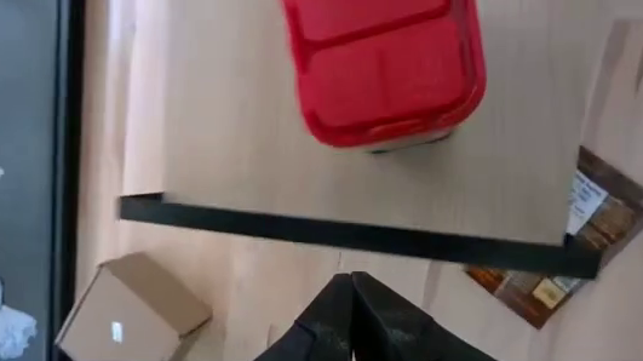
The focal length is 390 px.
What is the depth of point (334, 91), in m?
0.101
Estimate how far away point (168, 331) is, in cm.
34.5
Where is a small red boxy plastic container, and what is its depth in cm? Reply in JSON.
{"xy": [388, 53], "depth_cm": 9.7}
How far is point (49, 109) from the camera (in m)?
0.403
